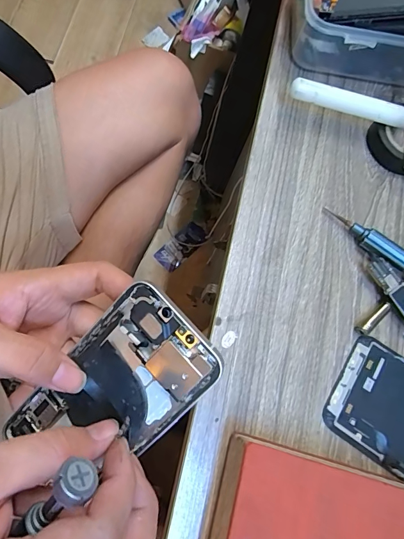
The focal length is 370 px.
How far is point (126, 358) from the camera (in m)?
0.21
